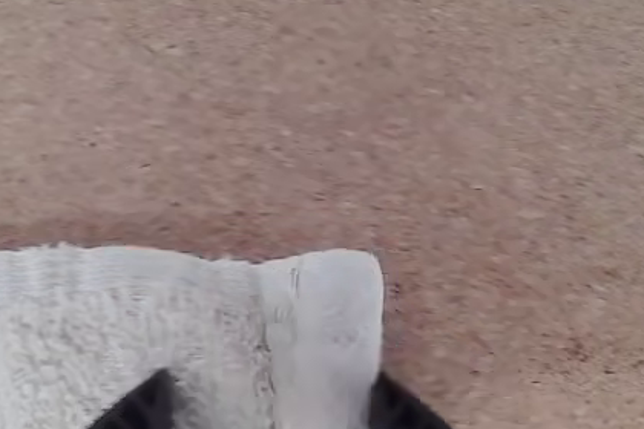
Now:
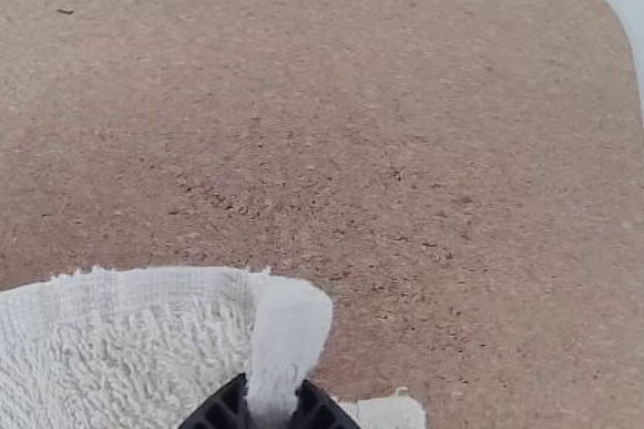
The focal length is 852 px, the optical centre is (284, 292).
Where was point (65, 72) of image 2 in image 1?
out of view
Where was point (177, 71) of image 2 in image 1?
[170, 164]
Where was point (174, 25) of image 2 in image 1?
[152, 62]
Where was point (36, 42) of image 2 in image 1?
out of view
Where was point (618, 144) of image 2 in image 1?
out of view
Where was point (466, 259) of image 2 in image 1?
out of view
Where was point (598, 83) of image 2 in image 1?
out of view
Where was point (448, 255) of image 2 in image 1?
out of view
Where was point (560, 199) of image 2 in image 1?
out of view
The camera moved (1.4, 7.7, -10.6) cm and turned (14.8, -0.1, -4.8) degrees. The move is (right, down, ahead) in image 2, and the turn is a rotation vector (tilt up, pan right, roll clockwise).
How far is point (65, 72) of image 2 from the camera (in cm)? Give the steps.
In image 1: out of view, so can't triangulate
Depth by eye ≈ 23.8 cm
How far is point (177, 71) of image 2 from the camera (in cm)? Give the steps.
In image 1: (170, 164)
Lens distortion: too large to triangulate
Depth by eye ≈ 23.8 cm
